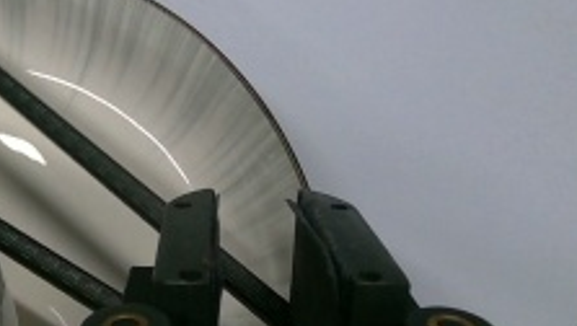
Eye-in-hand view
what is distance of the point at (511, 304) to the camera
a) 104 millimeters
b) 157 millimeters
b

what is distance of the point at (355, 29) to the camera
a) 59 millimeters
b) 184 millimeters
c) 104 millimeters
b

what is distance of the point at (159, 84) to the camera
a) 140 millimeters
b) 281 millimeters
c) 70 millimeters
d) 561 millimeters
a

what is distance of the point at (539, 228) to the camera
a) 78 millimeters
b) 168 millimeters
c) 36 millimeters
b

what is distance of the point at (311, 267) to the camera
a) 91 millimeters
b) 183 millimeters
a

